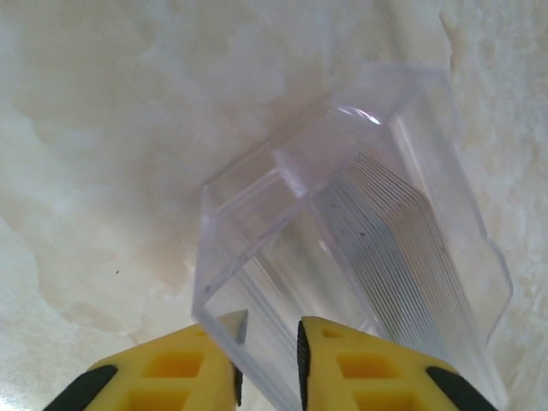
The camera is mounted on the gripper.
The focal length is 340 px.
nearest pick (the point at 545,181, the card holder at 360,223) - the card holder at 360,223
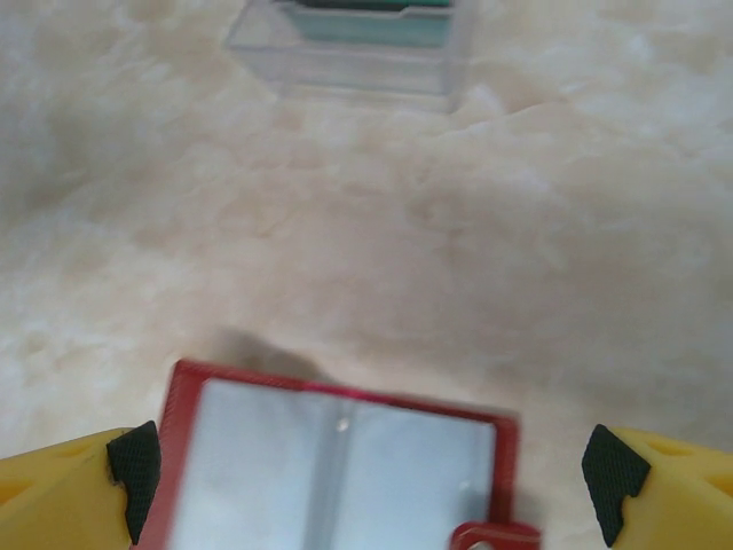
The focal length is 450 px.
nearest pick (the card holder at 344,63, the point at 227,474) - the point at 227,474
